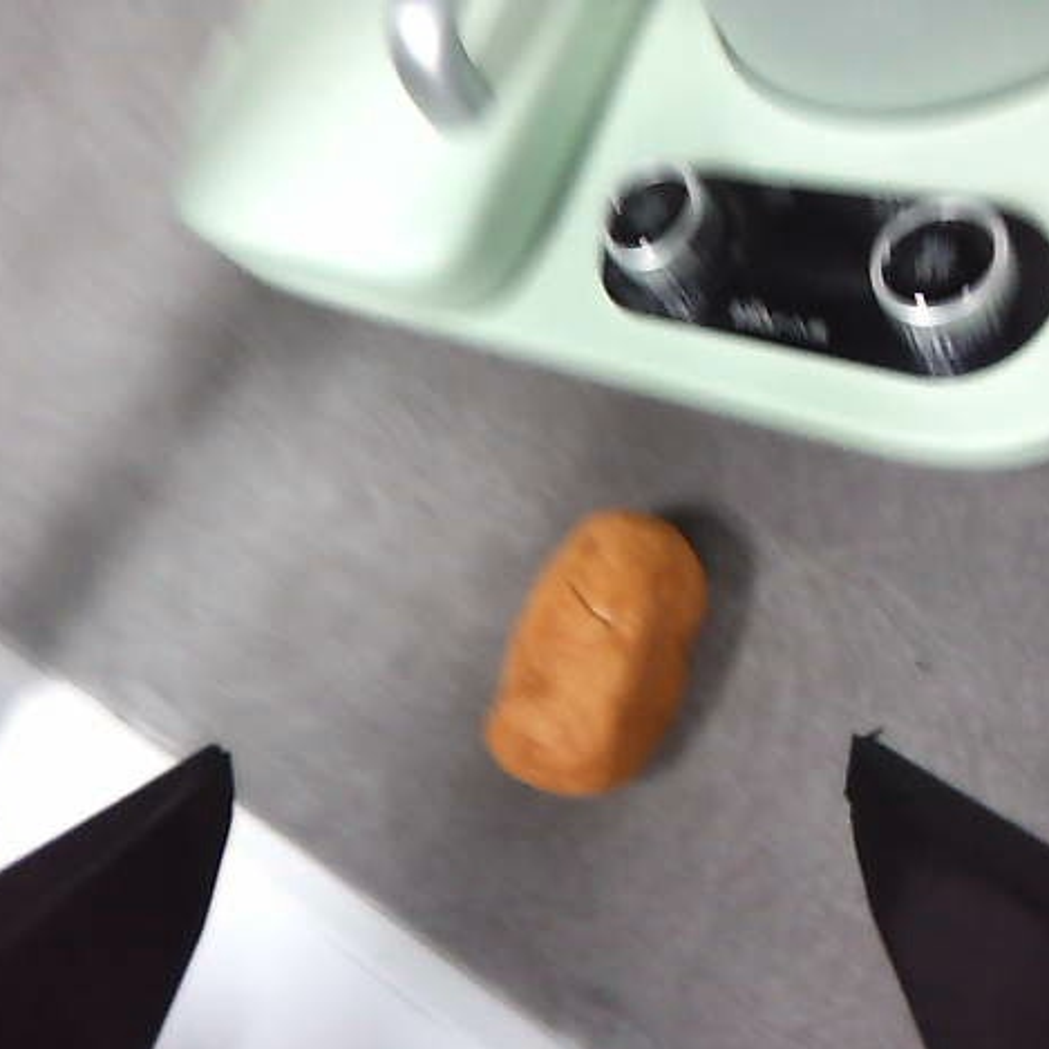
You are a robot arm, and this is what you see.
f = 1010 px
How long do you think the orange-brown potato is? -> 9.0 centimeters
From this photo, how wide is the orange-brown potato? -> 5.6 centimeters
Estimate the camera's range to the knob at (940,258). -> 25.4 centimeters
